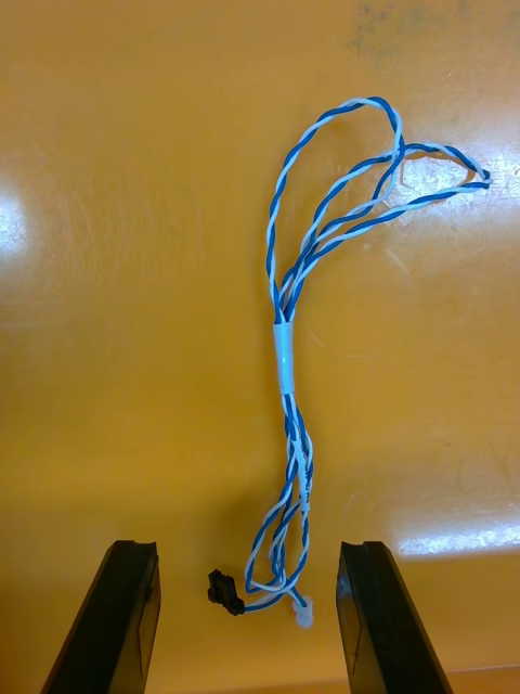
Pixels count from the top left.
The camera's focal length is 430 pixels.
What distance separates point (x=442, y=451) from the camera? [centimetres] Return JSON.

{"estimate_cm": 13.2}

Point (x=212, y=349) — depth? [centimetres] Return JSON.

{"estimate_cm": 12.3}

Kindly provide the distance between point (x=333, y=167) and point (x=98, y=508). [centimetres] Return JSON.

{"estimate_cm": 12.1}

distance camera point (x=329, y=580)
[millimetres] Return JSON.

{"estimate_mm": 140}

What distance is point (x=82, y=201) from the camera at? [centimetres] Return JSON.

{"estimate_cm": 11.4}

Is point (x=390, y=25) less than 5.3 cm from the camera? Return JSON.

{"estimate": false}

